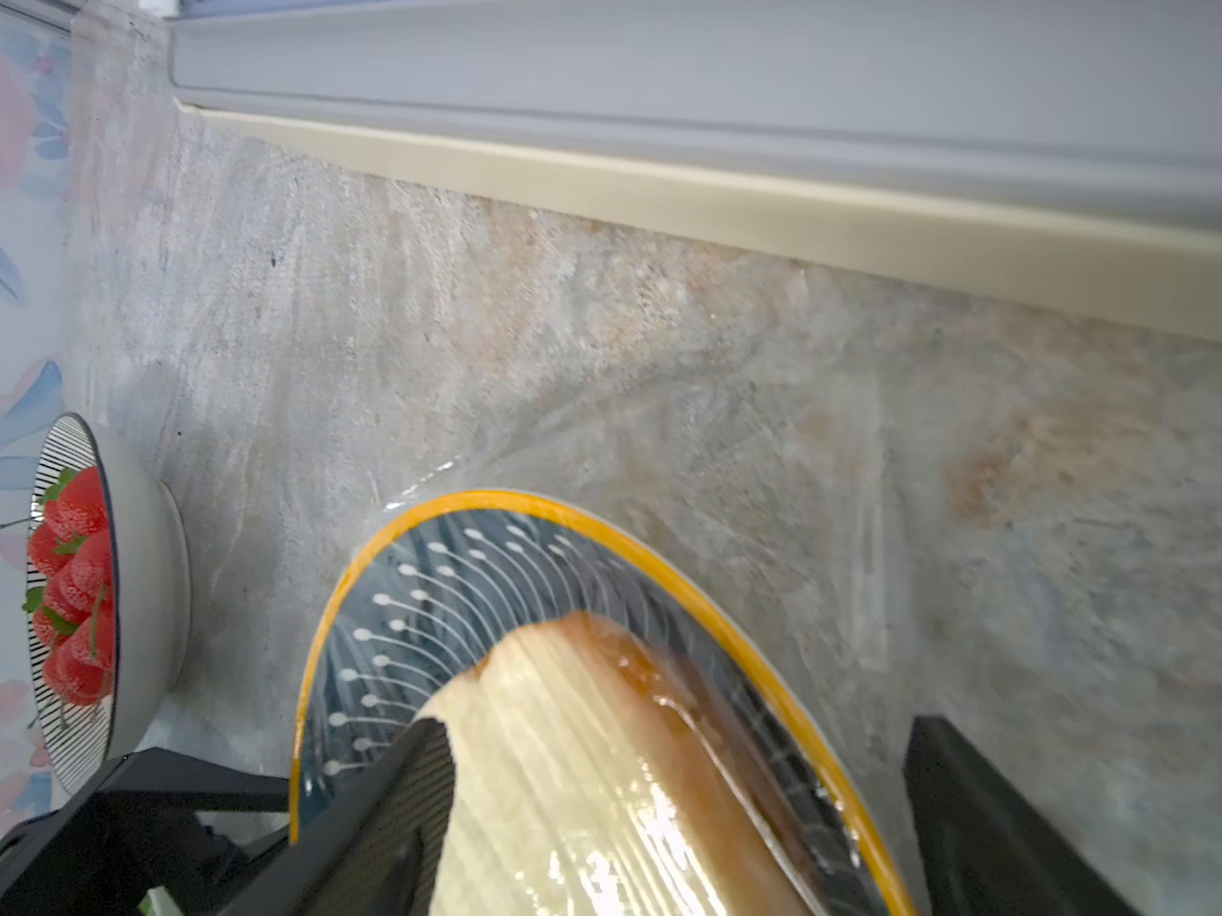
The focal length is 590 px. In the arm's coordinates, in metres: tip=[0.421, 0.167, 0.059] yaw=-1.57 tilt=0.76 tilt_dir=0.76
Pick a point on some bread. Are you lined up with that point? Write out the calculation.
Bread: pixel (576, 799)
Spot straight below the gripper: (805, 665)
Offset right in the image ≈ -0.036 m
Offset up in the image ≈ -0.022 m
Image right, in the arm's axes = (cos(yaw), sin(yaw)) = (cos(-1.57), sin(-1.57)) = (0.001, -1.000)
Image up, in the arm's axes = (-sin(yaw), cos(yaw)) = (1.000, 0.001)
Move = offset right × image right + offset up × image up = -0.036 × (0.001, -1.000) + (-0.022) × (1.000, 0.001) = (-0.022, 0.036) m
New position = tip + move = (0.421, 0.167) + (-0.022, 0.036) = (0.399, 0.203) m
Distance to move = √((-0.022)² + 0.036²) = 0.042 m
Lined up (within 0.02 m)? 0.042 ≥ 0.02, so no
